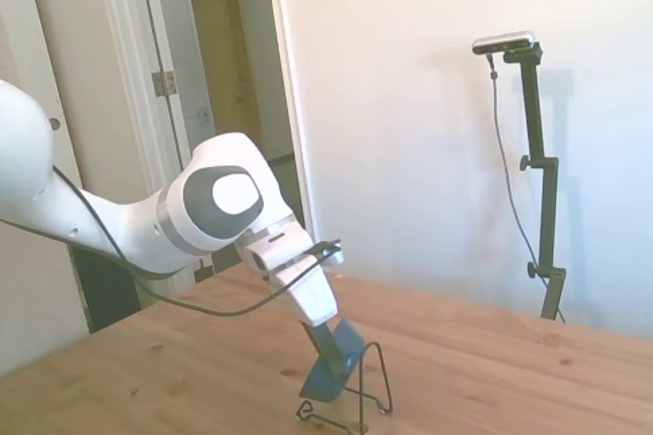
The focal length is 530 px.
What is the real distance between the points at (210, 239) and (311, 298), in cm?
13.1
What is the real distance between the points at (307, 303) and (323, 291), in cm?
2.3
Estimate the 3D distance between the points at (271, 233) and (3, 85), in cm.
32.1
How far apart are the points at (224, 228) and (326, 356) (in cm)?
23.0
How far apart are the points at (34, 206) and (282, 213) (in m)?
0.276
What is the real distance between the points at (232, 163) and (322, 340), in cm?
25.3
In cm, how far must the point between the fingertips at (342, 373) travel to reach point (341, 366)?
1.5
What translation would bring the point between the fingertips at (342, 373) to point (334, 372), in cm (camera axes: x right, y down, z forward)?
-1.1, -0.6, -1.2
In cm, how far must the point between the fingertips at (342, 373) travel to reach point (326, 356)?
3.9
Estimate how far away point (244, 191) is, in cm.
60.5
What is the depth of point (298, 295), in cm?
59.6
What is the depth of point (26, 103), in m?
0.447
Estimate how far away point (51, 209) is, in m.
0.532
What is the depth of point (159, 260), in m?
0.616
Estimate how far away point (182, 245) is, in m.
0.589
